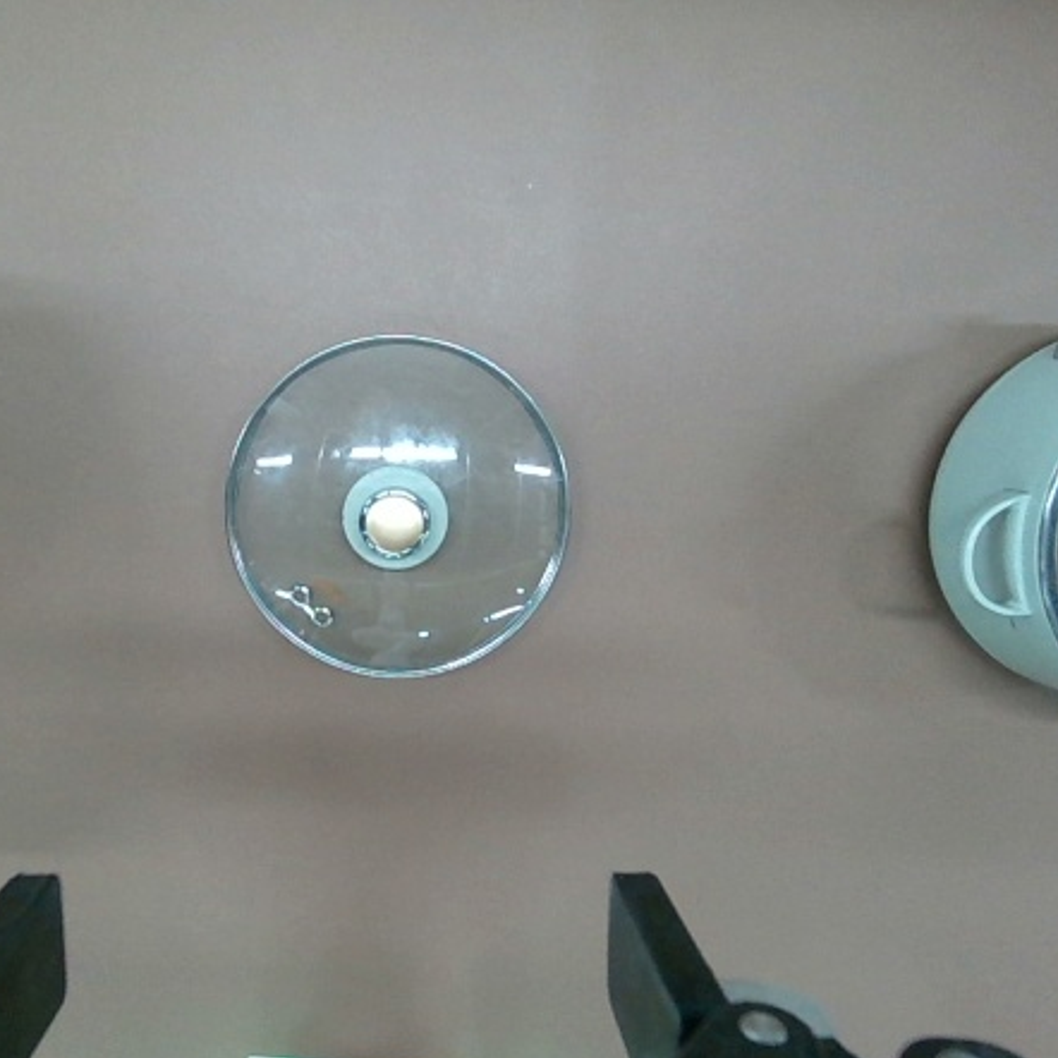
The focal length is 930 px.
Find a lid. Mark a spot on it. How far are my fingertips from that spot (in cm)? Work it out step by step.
Where the fingertips would meet: at (339, 895), depth ≈ 16.4 cm
Lid: at (398, 491), depth ≈ 62.1 cm
Ahead = object depth - fingertip depth = 62.1 - 16.4 = 45.7 cm
Right of the fingertips ≈ 1.1 cm
Down from the fingertips ≈ -9.7 cm
Total distance = √(ahead² + right² + down²) = √(45.7² + 1.1² + (-9.7)²) = 46.7 cm
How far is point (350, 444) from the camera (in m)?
0.645
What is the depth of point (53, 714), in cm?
67.7
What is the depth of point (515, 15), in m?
0.600
